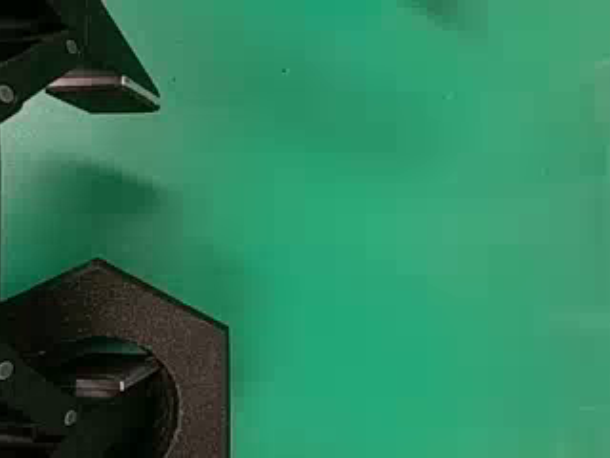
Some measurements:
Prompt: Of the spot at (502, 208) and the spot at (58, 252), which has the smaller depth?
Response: Of the spot at (502, 208) and the spot at (58, 252), nearest the camera position is the spot at (58, 252).

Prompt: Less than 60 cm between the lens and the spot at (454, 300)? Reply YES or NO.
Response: YES.

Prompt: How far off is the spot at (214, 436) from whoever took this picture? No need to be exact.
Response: In camera coordinates, the spot at (214, 436) has a depth of 16 cm.

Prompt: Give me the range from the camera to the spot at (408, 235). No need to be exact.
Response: The spot at (408, 235) has a depth from the camera of 27 cm.

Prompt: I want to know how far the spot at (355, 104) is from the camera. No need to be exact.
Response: From the viewpoint of this photo, the spot at (355, 104) is 26 cm away.

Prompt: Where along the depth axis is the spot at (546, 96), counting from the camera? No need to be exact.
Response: Seen from the camera, the spot at (546, 96) lies at a depth of 38 cm.

